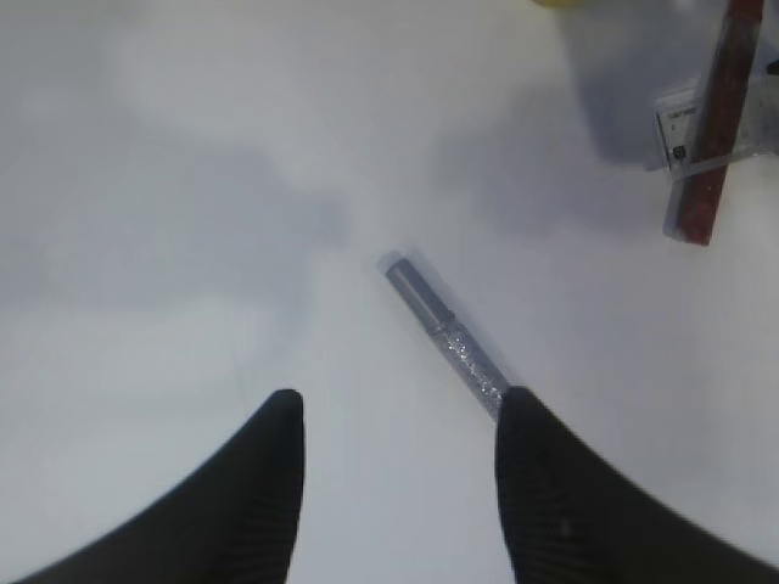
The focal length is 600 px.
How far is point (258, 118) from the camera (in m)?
0.246
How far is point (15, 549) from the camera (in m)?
0.245
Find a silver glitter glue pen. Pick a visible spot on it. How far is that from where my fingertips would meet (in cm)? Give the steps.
Where the fingertips would meet: pixel (401, 430), depth ≈ 12.0 cm
Silver glitter glue pen: pixel (446, 336), depth ≈ 24.6 cm
Ahead = object depth - fingertip depth = 24.6 - 12.0 = 12.6 cm
Right of the fingertips ≈ 2.1 cm
Down from the fingertips ≈ -0.5 cm
Straight-line distance = √(ahead² + right² + down²) = √(12.6² + 2.1² + (-0.5)²) = 12.8 cm
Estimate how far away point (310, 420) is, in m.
0.253
